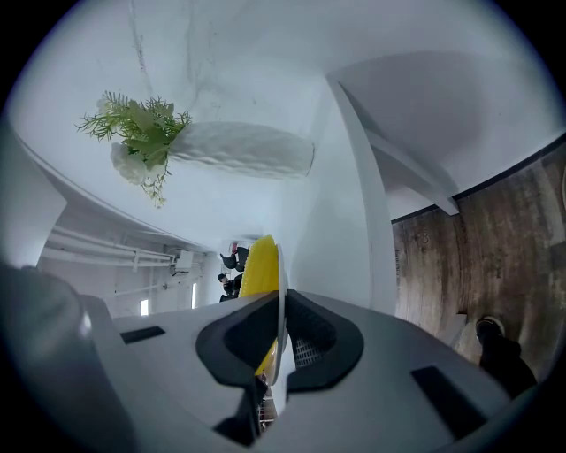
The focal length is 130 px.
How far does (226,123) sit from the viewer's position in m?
0.140

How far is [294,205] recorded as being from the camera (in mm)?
227

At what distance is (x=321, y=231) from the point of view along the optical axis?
13.3 cm

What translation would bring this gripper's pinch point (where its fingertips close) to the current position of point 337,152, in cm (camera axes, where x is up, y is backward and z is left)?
(12.1, -0.5, -5.6)

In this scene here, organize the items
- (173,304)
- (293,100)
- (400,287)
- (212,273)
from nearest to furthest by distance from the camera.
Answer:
1. (293,100)
2. (400,287)
3. (173,304)
4. (212,273)

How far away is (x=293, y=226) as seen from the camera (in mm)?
226

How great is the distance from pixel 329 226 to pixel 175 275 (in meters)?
4.796

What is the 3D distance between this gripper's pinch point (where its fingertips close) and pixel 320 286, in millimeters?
50

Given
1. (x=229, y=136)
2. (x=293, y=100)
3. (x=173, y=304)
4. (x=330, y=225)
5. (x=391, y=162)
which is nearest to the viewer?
(x=330, y=225)

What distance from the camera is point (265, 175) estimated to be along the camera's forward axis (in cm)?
17.7

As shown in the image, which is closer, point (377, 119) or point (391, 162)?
point (377, 119)

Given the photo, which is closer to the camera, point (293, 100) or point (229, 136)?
point (229, 136)

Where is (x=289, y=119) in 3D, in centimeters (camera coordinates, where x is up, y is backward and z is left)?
(22.1, -23.5, -1.0)

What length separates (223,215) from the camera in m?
0.858

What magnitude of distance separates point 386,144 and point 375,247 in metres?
0.334

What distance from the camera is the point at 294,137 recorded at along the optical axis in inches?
6.29

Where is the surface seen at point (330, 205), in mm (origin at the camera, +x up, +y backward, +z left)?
(18, -120, -42)

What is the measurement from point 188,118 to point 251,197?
462mm

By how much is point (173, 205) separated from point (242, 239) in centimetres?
115.9

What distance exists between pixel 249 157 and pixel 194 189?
0.521 meters

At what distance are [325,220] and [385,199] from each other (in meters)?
0.057

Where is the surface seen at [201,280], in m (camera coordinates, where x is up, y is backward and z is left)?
(-2.202, -4.589, 3.316)

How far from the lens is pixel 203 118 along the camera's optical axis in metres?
0.220

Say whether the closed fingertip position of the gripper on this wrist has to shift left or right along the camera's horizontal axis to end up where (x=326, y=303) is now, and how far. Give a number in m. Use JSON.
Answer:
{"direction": "right", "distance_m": 0.037}

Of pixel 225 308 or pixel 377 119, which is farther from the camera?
pixel 377 119

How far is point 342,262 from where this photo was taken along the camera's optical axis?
0.093 m

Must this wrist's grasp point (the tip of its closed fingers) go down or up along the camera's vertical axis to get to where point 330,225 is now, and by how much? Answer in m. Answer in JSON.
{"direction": "up", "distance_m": 0.053}
